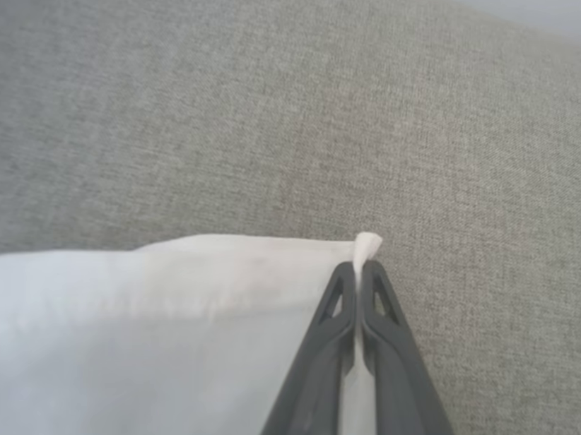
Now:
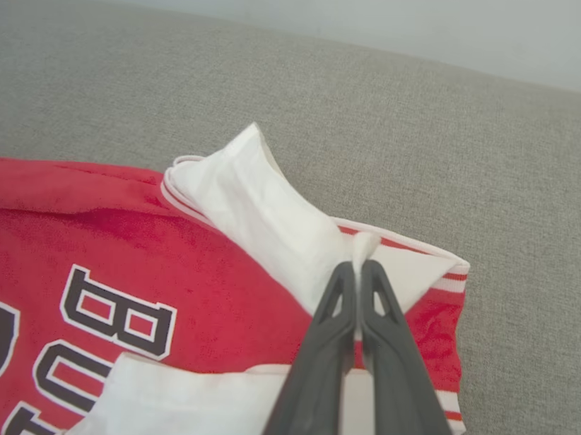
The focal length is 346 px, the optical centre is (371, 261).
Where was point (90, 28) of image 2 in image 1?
out of view
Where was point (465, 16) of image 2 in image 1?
out of view
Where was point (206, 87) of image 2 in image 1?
out of view
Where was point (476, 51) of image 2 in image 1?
out of view
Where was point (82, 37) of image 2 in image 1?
out of view
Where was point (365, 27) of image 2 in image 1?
out of view
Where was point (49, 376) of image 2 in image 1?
out of view
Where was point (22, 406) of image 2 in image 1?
out of view
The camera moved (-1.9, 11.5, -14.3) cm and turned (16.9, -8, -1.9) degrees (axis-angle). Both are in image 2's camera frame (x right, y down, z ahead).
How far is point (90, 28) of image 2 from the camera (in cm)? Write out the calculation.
In image 1: out of view, so can't triangulate
Estimated depth ≈ 29.7 cm
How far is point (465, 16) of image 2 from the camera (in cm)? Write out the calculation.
In image 1: out of view, so can't triangulate
Estimated depth ≈ 40.4 cm
